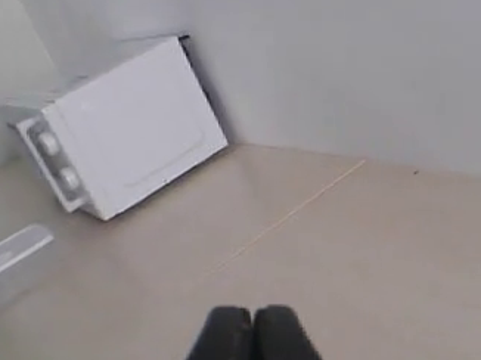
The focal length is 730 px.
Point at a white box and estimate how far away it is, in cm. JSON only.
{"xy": [108, 137], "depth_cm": 133.4}
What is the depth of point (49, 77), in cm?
160.2
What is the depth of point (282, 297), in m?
0.89
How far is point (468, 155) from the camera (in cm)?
94.7
